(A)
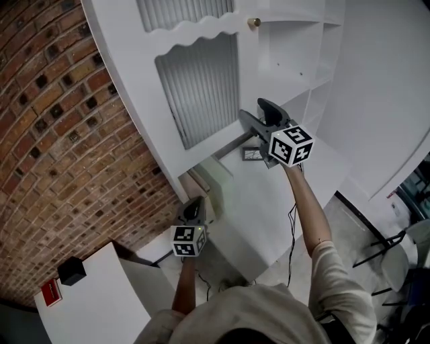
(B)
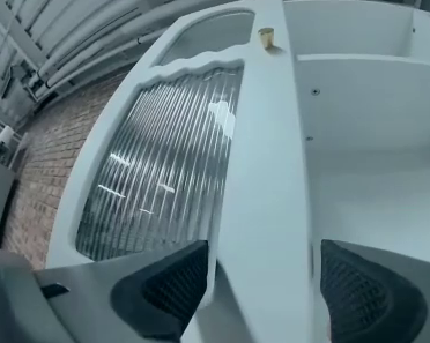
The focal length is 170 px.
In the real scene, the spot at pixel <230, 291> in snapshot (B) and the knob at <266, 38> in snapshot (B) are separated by 25.3 cm, point to point.
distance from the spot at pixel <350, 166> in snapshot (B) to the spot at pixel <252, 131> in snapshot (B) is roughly 31.4 cm
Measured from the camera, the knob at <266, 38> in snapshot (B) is 17.4 cm away.
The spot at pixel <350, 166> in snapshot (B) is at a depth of 30.8 cm.
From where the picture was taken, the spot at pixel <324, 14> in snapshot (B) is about 28.9 cm away.
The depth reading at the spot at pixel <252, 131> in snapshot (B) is 14.0 cm.
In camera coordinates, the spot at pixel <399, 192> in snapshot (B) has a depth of 24.0 cm.
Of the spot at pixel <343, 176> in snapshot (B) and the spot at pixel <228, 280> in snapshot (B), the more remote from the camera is the spot at pixel <343, 176> in snapshot (B).
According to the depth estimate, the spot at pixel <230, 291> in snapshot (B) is 9.4 cm from the camera.
